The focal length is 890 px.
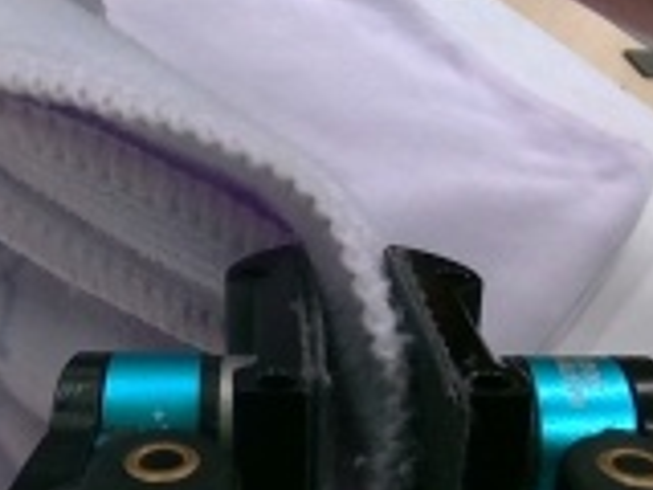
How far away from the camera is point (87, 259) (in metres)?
0.111

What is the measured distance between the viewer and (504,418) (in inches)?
2.99

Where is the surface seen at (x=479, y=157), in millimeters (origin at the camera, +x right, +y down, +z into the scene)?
(57, -33, 343)

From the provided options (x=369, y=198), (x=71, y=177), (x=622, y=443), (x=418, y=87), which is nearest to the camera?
(x=622, y=443)

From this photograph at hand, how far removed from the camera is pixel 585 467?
72 millimetres

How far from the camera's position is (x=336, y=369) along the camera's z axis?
95mm

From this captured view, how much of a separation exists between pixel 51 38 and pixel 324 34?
26.8 centimetres

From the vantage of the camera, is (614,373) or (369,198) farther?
(369,198)

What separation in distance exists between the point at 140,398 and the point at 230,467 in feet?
0.053

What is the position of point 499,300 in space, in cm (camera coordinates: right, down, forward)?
(5.5, 1.8, 28.9)

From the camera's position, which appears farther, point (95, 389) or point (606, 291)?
point (606, 291)

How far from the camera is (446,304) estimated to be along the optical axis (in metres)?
0.092

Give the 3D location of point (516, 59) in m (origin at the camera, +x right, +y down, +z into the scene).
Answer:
(0.084, -0.083, 0.408)

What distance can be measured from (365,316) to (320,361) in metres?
0.013

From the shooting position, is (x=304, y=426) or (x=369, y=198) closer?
(x=304, y=426)

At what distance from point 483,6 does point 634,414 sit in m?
0.374

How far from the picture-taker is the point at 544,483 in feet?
0.265

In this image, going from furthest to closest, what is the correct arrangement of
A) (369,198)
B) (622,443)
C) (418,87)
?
(418,87) > (369,198) > (622,443)

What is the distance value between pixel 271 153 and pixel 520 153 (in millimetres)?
271

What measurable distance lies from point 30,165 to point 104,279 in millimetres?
19

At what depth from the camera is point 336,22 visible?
0.368 meters

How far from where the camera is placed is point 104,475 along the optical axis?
66 mm

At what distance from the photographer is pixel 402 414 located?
0.090 meters
